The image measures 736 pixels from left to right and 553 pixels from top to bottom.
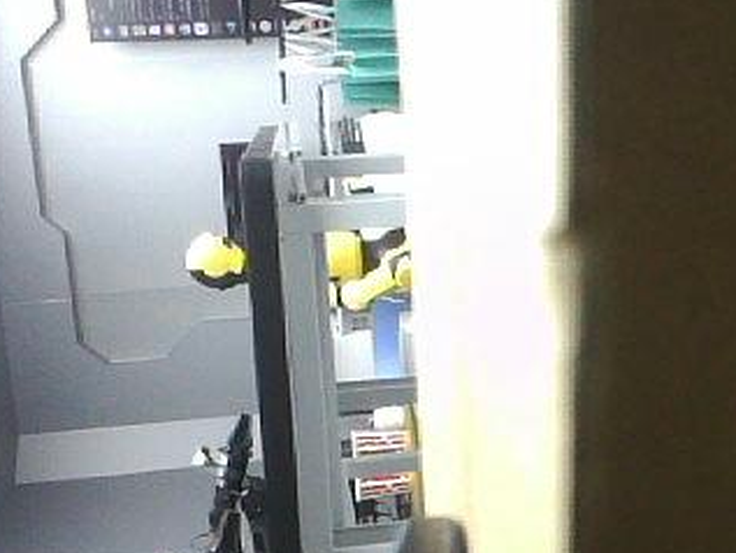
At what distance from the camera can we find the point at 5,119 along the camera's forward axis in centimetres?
484.0

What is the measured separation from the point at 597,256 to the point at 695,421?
0.02 meters

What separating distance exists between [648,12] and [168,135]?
475.0 cm

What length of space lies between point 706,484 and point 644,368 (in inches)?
0.46

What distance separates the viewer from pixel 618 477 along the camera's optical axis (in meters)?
0.09

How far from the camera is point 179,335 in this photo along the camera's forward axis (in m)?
4.87

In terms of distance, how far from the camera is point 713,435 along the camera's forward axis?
92 mm

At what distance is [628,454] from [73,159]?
4.88 metres

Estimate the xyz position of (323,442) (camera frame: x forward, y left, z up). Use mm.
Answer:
(1995, 75, -288)

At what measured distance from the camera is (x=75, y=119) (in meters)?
4.78

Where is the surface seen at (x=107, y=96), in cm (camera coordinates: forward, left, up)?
(474.3, 102.8, 71.8)

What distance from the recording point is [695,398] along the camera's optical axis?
0.301 feet

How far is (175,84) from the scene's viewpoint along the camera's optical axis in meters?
4.70

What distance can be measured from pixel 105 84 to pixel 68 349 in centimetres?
111.1

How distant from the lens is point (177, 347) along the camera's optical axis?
192.26 inches

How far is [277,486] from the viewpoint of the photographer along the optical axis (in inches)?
78.30

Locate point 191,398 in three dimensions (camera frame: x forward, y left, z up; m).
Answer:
(4.926, 0.737, -0.516)
